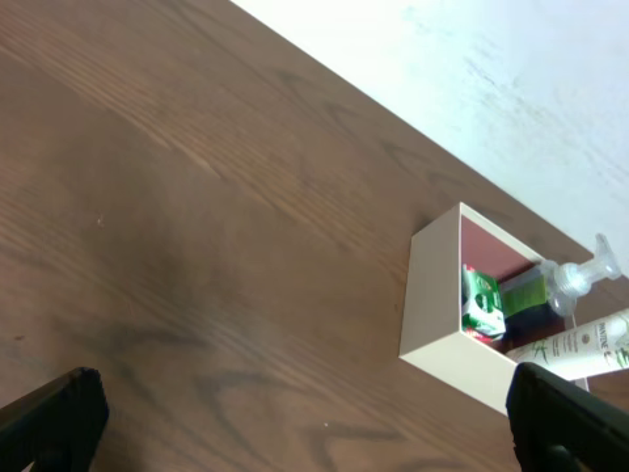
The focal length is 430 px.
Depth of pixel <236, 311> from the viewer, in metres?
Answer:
0.41 m
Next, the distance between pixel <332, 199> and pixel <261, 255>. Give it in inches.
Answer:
6 in
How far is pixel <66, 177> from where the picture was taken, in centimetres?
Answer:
38 cm
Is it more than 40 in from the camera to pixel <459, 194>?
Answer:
no
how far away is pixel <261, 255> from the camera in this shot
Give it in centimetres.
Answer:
45 cm
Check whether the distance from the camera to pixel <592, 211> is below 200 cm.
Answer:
yes
